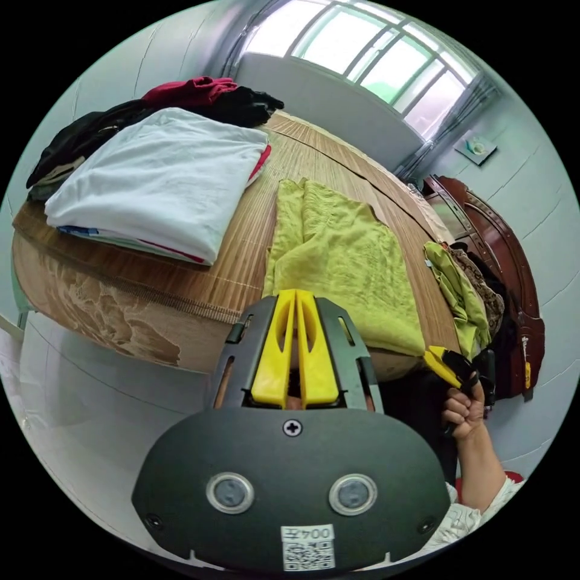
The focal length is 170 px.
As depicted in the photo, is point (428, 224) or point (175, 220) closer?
point (175, 220)

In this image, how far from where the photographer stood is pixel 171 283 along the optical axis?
6.95 inches

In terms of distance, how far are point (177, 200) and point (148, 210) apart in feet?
0.14

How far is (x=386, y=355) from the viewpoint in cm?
28.0

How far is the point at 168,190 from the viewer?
16.1 centimetres

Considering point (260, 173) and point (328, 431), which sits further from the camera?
point (260, 173)

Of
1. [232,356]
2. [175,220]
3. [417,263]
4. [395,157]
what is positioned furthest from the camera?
[395,157]

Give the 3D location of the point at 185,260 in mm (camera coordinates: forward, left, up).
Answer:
(193, 138, 44)

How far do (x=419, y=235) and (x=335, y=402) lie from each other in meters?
1.01

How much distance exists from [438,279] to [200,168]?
0.87 m

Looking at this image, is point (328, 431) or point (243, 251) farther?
point (243, 251)

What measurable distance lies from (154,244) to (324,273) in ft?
0.73

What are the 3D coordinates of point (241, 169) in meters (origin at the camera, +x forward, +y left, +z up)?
(0.228, 0.083, 0.206)

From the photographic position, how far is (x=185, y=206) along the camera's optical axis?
0.16 meters

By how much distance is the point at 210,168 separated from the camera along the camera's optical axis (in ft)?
0.69

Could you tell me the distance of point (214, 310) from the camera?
18.6cm

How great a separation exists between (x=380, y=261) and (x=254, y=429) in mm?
398

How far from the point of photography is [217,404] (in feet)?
0.19

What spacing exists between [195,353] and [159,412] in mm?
639

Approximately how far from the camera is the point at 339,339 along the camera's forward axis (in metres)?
0.09

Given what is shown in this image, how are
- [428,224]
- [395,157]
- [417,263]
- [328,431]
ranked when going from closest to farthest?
[328,431] → [417,263] → [428,224] → [395,157]

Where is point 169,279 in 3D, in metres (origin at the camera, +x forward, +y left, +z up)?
(0.177, 0.150, 0.019)

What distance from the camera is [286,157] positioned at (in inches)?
18.04
